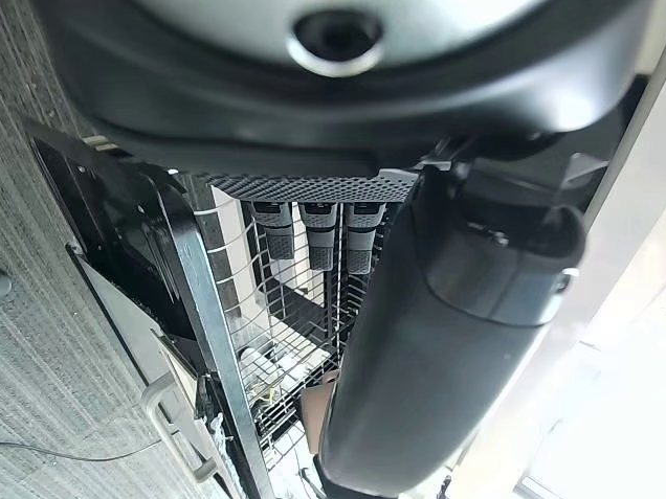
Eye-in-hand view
<question>Distance of pixel (32, 475) from the lens in centimeters? Just the number.</question>
<answer>78.8</answer>
<question>distance camera pixel (97, 33)
Give it in centimeters. Just the number.</question>
<answer>4.5</answer>
<question>Is pixel (292, 169) nearer the camera than pixel (36, 51), or is it the reverse?</question>
<answer>pixel (292, 169)</answer>
<question>Which one is more in the foreground, pixel (243, 111) or pixel (61, 334)?</question>
<answer>pixel (243, 111)</answer>
